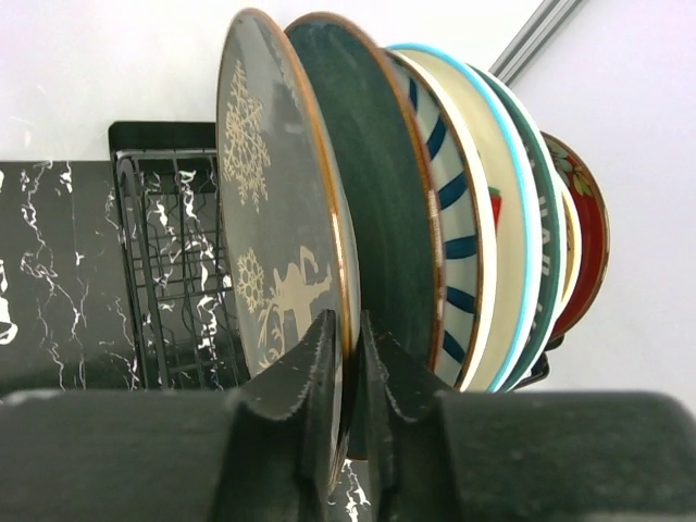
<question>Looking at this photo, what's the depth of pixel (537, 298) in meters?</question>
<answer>0.171 meters.</answer>
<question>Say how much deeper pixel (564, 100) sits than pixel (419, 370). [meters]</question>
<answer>0.426 meters.</answer>
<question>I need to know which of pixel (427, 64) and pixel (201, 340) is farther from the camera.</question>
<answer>Pixel (201, 340).</answer>
